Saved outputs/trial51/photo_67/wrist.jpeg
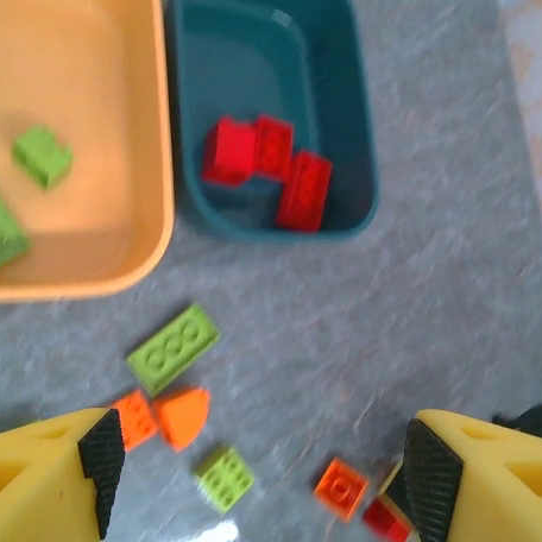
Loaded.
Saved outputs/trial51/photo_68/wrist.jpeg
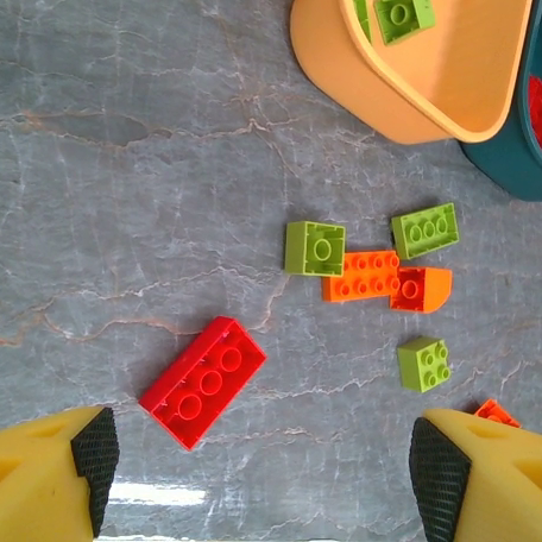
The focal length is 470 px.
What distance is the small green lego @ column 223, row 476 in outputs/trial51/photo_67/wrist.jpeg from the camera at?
The z-distance from the camera to the small green lego @ column 223, row 476 in outputs/trial51/photo_67/wrist.jpeg is 32.8 cm.

